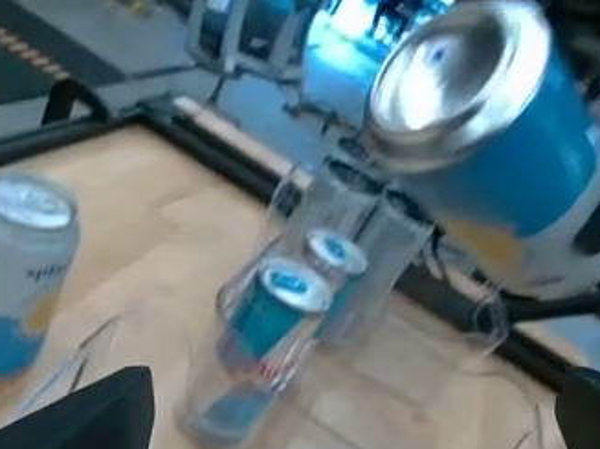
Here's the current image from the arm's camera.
What's the biggest dimension of the blue-and-white cylindrical metal can near (481, 132)?
A: 6 cm
B: 12 cm
C: 8 cm
B
How broad is the blue-and-white cylindrical metal can near (481, 132)?
A: 9 cm
B: 6 cm
B
